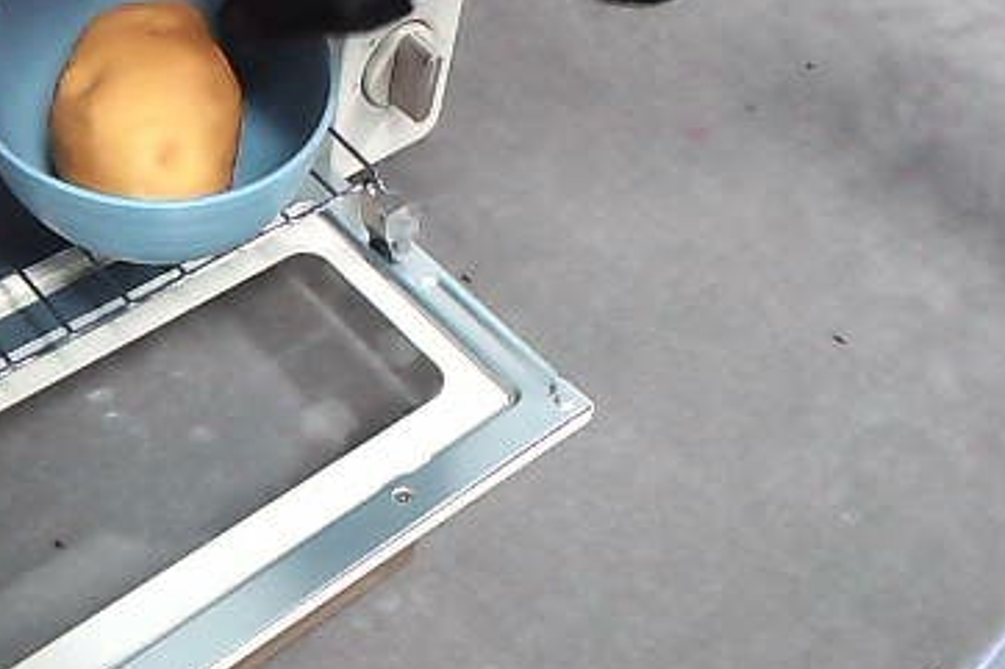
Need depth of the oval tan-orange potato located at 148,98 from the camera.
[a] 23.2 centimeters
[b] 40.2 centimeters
b
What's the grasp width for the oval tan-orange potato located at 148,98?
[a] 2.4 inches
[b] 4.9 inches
a
